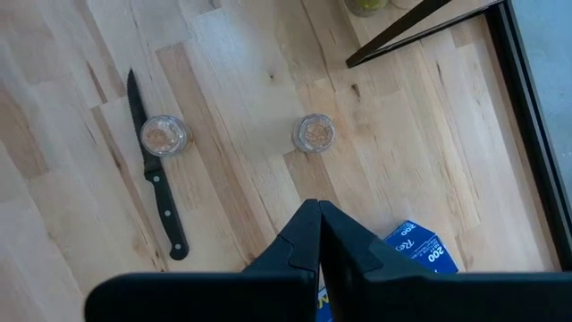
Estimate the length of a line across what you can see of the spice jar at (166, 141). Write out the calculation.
True size ≈ 3.7 cm
Edges: (166, 115), (166, 156)
Size in the image = 156 - 115 = 41 px
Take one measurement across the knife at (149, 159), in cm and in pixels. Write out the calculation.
True size ≈ 19.6 cm
Edges: (127, 87), (181, 258)
Size in the image = sqrt((181 - 127)^2 + (258 - 87)^2) = 179 px
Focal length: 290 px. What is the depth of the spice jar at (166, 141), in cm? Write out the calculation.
Distance from the camera = focal length * true size / size in the image = 290 * 3.7 / 41 = 26.2 cm
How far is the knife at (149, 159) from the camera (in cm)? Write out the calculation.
Distance from the camera = focal length * true size / size in the image = 290 * 19.6 / 179 = 31.8 cm
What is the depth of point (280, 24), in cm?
33.4
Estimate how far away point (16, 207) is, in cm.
30.1
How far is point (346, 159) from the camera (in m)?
0.357
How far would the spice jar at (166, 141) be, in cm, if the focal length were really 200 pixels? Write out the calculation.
Distance from the camera = focal length * true size / size in the image = 200 * 3.7 / 41 = 18.0 cm
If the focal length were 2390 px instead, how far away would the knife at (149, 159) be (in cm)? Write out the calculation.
Distance from the camera = focal length * true size / size in the image = 2390 * 19.6 / 179 = 261.7 cm
